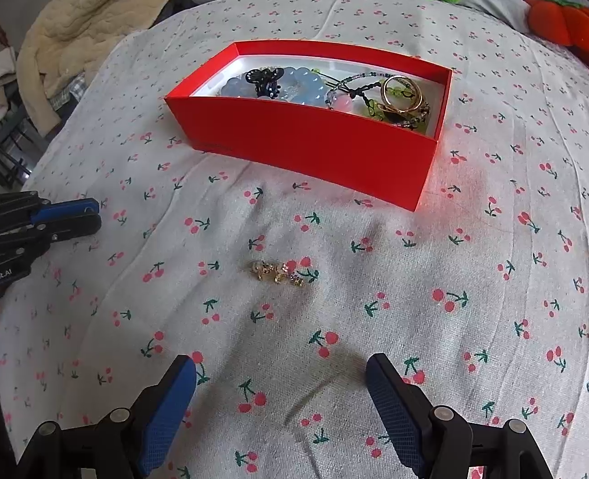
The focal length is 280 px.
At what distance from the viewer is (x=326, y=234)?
0.153 metres

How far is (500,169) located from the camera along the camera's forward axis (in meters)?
0.159

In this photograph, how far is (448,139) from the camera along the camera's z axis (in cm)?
17.9

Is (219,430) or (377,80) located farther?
(377,80)

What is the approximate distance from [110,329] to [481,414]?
21.1 centimetres

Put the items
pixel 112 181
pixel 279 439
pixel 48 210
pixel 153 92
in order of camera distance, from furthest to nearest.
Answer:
pixel 153 92 > pixel 112 181 > pixel 48 210 > pixel 279 439

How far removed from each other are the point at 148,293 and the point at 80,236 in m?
0.102

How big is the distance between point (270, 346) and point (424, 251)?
0.092 meters

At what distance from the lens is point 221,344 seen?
129 millimetres

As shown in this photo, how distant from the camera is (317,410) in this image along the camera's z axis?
0.334ft

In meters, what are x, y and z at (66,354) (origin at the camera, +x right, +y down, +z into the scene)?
(-0.159, 0.072, 0.133)

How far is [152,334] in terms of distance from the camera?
0.134 metres

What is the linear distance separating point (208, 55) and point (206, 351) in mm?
368

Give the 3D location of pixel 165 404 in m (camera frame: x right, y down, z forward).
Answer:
(-0.042, 0.052, 0.071)

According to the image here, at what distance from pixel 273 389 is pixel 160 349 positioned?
0.067m

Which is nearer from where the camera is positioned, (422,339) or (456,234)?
(422,339)

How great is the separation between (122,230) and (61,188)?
0.172 metres

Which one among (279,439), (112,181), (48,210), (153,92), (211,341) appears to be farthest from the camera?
(153,92)

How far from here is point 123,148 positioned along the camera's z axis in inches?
9.12

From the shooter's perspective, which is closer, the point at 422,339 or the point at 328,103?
the point at 422,339

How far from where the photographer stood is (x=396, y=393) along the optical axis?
0.253 ft

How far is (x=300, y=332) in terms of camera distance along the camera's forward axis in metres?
0.125

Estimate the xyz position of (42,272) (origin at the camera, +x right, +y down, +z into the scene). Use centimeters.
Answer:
(-23.4, 1.8, 17.9)
